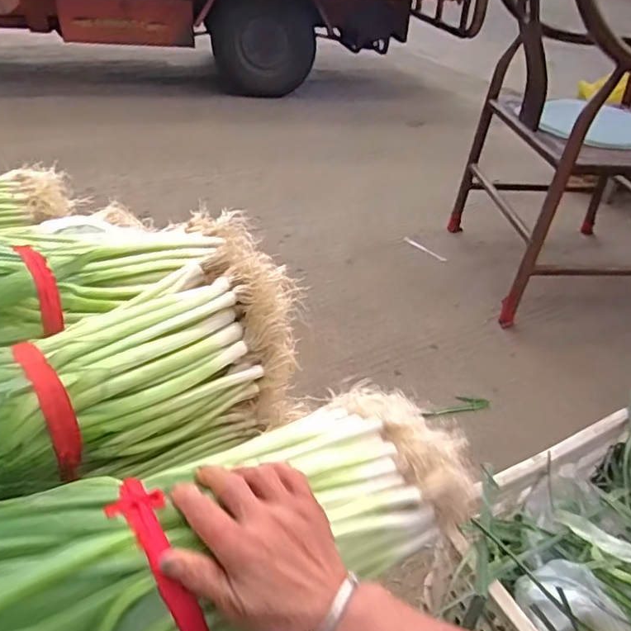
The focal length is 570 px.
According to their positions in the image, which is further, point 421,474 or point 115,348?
point 115,348

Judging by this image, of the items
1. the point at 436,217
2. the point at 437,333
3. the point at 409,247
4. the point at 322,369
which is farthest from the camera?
the point at 436,217

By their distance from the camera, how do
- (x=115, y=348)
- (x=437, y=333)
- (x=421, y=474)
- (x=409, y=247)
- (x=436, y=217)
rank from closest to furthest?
(x=421, y=474) < (x=115, y=348) < (x=437, y=333) < (x=409, y=247) < (x=436, y=217)

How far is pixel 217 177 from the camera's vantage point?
2.188 metres

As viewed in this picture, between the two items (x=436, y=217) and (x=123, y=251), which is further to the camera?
(x=436, y=217)

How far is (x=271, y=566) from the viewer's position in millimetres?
353

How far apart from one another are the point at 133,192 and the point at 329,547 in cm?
194.7

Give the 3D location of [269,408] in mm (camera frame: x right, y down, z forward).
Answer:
(-49, 102, 617)

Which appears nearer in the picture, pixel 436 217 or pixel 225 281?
pixel 225 281

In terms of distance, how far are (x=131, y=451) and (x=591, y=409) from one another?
1080 mm

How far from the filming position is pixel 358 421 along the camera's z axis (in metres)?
0.480

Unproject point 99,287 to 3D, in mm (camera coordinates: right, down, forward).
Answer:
(-227, -29, 622)

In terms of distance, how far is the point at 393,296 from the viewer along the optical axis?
1644 mm

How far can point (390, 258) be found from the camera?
5.918ft

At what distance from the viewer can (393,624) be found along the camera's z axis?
13.30 inches

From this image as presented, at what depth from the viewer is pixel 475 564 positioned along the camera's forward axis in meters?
0.596

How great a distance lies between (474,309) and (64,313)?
123.6 centimetres

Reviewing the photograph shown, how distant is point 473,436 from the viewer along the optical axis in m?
1.233

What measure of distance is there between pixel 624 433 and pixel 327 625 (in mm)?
650

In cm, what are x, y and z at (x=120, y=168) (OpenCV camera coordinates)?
(-71.6, -53.8, 220.0)

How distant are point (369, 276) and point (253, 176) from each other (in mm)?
715

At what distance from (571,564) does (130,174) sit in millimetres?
2004

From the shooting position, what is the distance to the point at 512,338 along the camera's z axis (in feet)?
4.922
